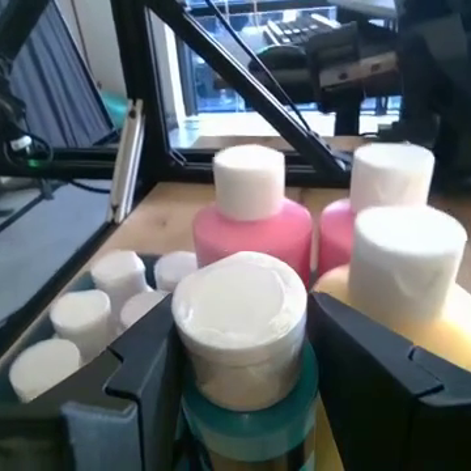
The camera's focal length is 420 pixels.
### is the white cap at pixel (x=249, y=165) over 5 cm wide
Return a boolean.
false

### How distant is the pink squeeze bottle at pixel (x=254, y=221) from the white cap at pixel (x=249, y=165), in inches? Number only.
0.9

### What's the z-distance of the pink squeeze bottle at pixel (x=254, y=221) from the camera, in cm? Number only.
16.8

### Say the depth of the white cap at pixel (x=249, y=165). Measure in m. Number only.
0.160

